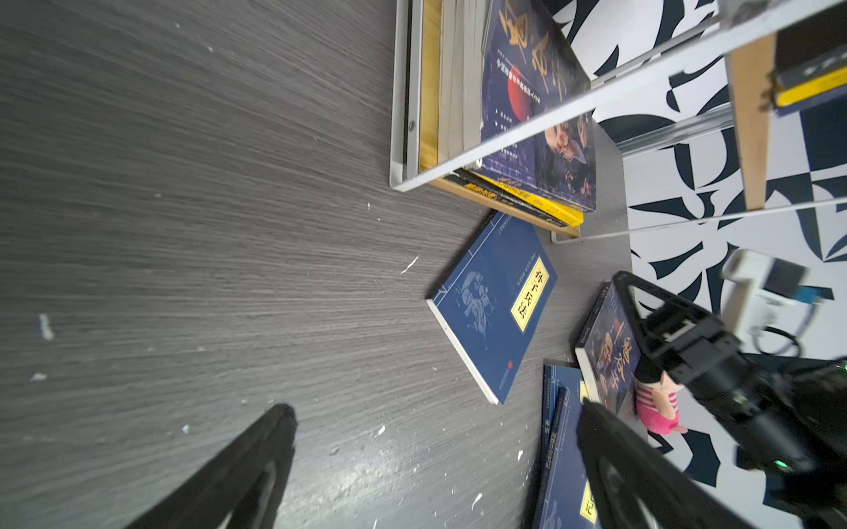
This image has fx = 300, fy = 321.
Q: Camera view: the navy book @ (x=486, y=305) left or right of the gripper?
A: right
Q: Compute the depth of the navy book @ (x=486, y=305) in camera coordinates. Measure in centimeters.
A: ~29.9cm
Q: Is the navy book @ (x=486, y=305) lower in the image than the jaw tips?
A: no
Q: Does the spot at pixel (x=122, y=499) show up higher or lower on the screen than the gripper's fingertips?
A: lower
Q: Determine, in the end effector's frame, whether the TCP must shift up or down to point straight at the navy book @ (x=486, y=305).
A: down
